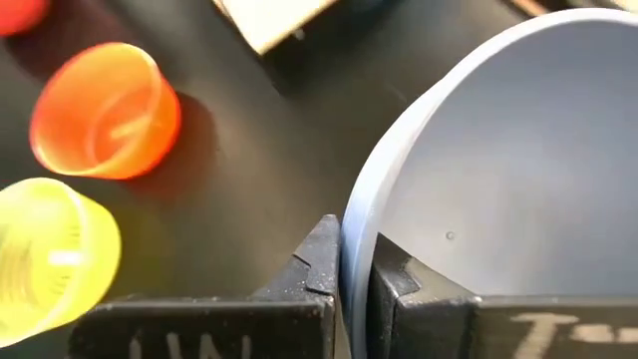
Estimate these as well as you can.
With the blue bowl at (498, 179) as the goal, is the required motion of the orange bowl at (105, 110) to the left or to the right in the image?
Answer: Right.
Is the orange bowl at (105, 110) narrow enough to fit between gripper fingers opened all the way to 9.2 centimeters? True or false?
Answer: False.
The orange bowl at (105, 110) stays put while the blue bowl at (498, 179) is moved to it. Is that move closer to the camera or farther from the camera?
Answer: Farther.
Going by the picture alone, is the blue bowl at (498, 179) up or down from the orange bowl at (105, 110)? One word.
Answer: Down.
